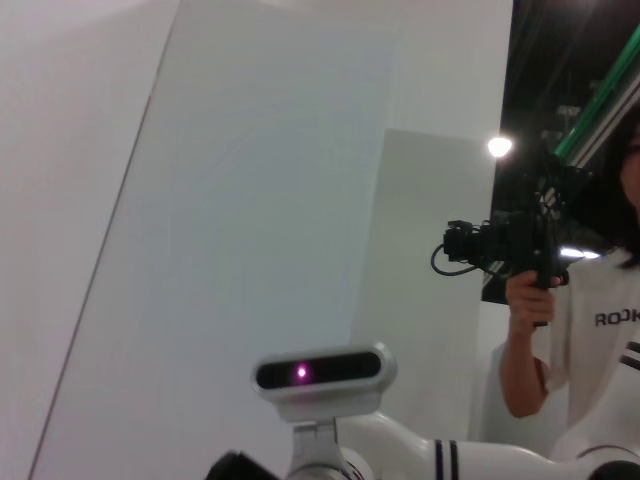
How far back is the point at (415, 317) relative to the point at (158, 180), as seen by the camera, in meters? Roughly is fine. about 0.78 meters
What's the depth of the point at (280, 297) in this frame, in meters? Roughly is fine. about 0.87 meters
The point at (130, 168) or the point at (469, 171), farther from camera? the point at (469, 171)
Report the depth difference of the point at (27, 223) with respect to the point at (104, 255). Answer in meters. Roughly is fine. about -0.17 meters
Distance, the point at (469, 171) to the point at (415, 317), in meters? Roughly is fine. about 0.48 meters
